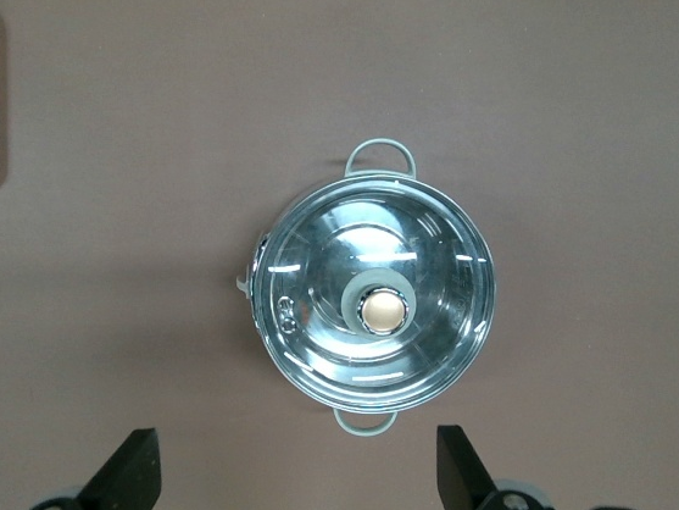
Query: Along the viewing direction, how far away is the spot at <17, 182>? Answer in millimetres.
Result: 557 millimetres, roughly.
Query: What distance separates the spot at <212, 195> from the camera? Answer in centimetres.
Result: Estimated at 57.3 centimetres.
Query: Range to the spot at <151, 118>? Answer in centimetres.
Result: Depth: 55.8 centimetres.
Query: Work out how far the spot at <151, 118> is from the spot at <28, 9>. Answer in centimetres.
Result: It comes to 18.2 centimetres.
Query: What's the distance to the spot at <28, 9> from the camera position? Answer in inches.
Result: Looks like 21.1 inches.
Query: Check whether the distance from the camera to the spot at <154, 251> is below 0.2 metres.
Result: no
